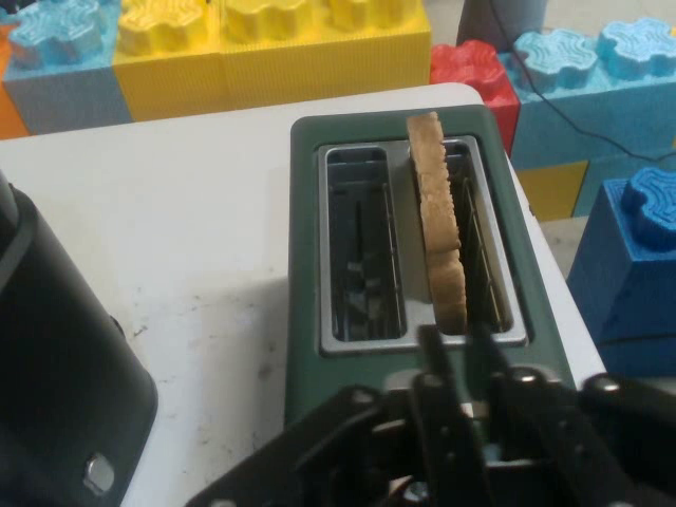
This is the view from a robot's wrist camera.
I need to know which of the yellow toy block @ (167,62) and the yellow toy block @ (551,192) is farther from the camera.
yellow toy block @ (551,192)
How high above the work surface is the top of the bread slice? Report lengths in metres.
0.208
